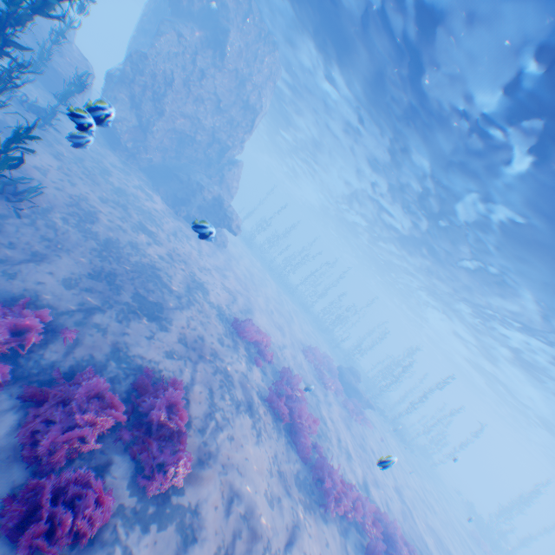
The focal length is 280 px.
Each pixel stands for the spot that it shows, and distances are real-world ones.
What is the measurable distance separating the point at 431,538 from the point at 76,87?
87.8 ft

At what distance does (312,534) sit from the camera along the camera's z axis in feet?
23.9

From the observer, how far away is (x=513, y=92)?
336 inches

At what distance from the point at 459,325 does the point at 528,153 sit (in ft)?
85.3

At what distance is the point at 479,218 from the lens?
1438 cm

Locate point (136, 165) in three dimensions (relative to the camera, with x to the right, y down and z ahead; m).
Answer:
(-9.51, -7.58, 18.73)

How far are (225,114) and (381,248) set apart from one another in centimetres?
2386

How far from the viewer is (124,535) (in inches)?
164

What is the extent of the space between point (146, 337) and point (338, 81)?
668 inches

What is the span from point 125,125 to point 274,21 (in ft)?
36.7

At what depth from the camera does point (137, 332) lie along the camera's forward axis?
7.82 m

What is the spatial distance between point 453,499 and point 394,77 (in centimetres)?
3892

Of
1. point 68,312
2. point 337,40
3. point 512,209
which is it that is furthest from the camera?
point 337,40

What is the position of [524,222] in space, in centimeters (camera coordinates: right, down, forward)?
(1065, -238, 1198)

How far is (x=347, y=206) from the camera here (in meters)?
34.0

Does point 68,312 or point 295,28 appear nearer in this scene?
point 68,312

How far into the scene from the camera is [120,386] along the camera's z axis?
20.5ft

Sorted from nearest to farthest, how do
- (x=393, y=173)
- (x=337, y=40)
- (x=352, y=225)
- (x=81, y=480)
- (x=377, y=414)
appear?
(x=81, y=480), (x=337, y=40), (x=393, y=173), (x=377, y=414), (x=352, y=225)

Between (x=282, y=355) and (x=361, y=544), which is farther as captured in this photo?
(x=282, y=355)

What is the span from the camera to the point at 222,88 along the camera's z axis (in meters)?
18.7

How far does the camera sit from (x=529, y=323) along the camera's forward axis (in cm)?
1780

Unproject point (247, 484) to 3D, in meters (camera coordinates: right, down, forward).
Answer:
(-0.72, 4.96, 6.66)

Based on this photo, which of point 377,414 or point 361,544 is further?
point 377,414
